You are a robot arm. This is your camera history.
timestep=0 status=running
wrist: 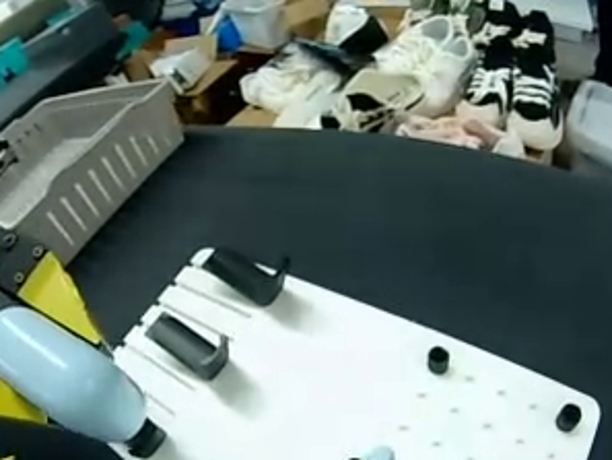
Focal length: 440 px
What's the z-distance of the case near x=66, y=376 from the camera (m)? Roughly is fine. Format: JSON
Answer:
{"answer_m": 0.10}
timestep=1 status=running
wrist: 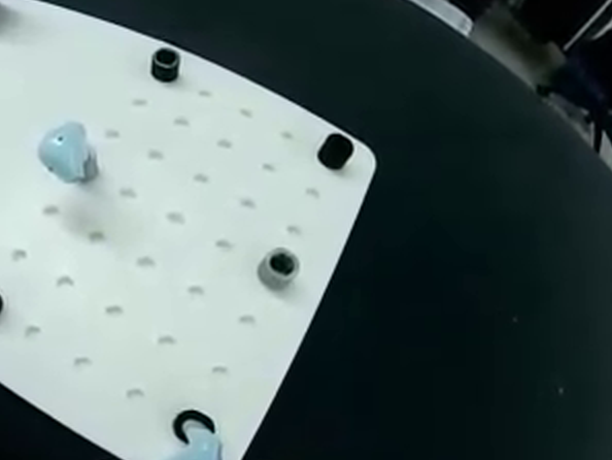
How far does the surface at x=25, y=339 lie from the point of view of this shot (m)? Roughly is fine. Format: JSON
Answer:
{"answer_m": 0.11}
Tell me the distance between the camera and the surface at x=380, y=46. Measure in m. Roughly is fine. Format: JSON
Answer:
{"answer_m": 0.25}
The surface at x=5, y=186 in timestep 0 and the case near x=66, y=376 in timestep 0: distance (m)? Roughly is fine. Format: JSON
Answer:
{"answer_m": 0.64}
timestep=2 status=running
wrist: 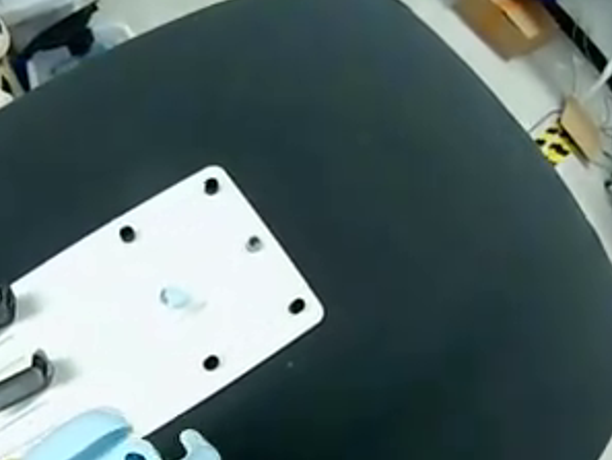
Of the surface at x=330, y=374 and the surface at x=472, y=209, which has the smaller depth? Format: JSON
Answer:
{"answer": "surface at x=330, y=374"}
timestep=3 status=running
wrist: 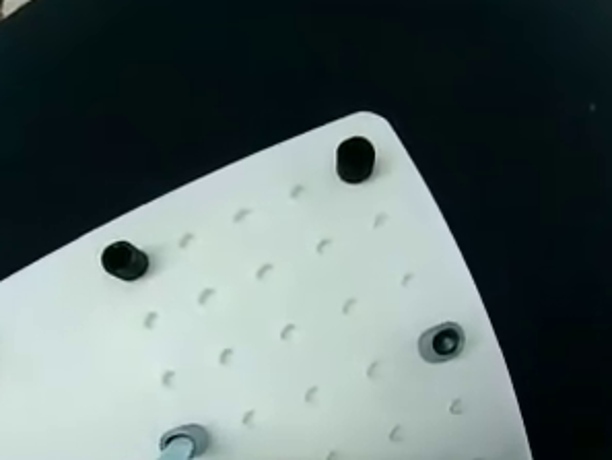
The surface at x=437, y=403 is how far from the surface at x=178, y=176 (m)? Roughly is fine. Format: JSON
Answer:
{"answer_m": 0.12}
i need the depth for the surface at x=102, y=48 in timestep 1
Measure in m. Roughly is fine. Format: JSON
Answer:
{"answer_m": 0.17}
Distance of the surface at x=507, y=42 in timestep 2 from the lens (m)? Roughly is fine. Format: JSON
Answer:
{"answer_m": 1.80}
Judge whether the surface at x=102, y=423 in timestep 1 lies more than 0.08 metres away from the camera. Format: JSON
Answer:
{"answer": true}
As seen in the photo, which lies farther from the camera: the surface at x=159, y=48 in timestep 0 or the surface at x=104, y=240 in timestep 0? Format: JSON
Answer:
{"answer": "surface at x=159, y=48 in timestep 0"}
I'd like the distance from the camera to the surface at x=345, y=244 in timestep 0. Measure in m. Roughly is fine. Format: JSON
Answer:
{"answer_m": 0.31}
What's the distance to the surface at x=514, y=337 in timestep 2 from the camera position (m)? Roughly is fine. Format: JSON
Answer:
{"answer_m": 0.40}
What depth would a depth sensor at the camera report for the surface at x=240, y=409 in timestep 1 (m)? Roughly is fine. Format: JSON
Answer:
{"answer_m": 0.13}
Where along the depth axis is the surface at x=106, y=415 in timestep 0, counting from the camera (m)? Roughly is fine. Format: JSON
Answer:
{"answer_m": 0.10}
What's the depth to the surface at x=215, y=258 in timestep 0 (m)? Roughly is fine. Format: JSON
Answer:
{"answer_m": 0.29}
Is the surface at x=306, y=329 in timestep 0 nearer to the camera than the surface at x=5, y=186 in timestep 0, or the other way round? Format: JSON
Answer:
{"answer": "surface at x=306, y=329 in timestep 0"}
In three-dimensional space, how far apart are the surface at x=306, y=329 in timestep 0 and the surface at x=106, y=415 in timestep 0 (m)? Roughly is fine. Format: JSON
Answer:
{"answer_m": 0.17}
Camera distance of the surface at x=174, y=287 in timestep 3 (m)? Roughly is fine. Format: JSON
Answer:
{"answer_m": 0.13}
